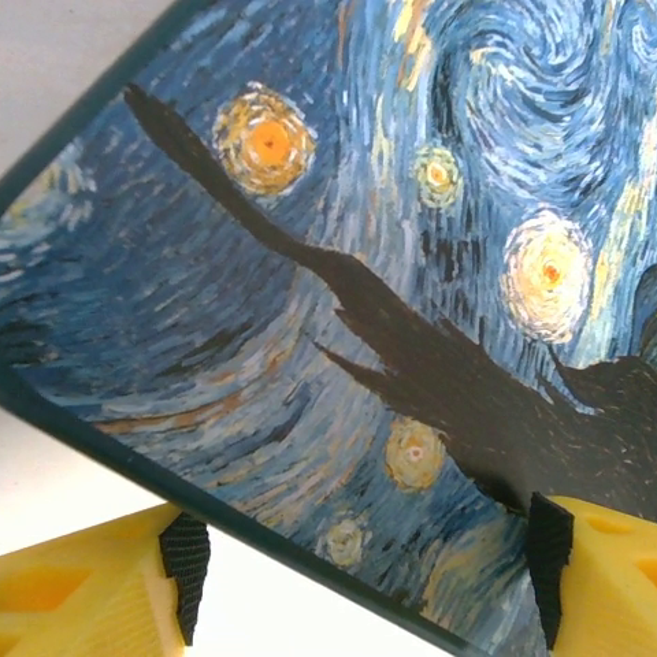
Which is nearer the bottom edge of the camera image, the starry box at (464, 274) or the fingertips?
the fingertips
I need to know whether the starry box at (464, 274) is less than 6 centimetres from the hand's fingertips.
yes
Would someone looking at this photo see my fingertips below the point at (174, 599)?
no
